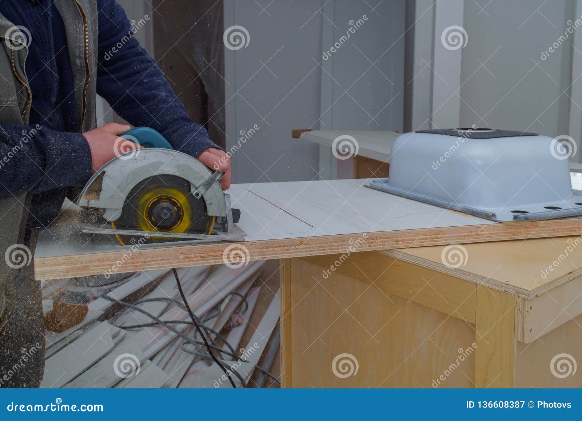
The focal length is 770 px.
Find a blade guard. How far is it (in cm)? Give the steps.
Location: (145, 168)
Edges: (90, 179), (213, 173)
Apparent size = sqrt((213 - 90)^2 + (179 - 173)^2) = 123 px
Real size: about 24.5 cm
Distance from the camera = focal length * real size / apparent size = 770 * 24.5 / 123 = 153.4 cm
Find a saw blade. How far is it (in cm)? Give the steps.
Location: (163, 210)
Edges: (122, 210), (205, 209)
Apparent size = sqrt((205 - 122)^2 + (210 - 209)^2) = 83 px
Real size: about 16.9 cm
Distance from the camera = focal length * real size / apparent size = 770 * 16.9 / 83 = 156.8 cm
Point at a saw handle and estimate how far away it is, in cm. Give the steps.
Location: (162, 142)
Edges: (131, 128), (211, 185)
Apparent size = sqrt((211 - 131)^2 + (185 - 128)^2) = 98 px
Real size: about 20.7 cm
Distance from the camera = focal length * real size / apparent size = 770 * 20.7 / 98 = 162.6 cm
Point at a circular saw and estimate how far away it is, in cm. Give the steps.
Location: (157, 195)
Edges: (87, 183), (240, 212)
Apparent size = sqrt((240 - 87)^2 + (212 - 183)^2) = 156 px
Real size: about 31.2 cm
Distance from the camera = focal length * real size / apparent size = 770 * 31.2 / 156 = 154.0 cm
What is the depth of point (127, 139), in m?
1.590
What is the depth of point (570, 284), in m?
1.491
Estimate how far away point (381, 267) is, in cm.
175.3
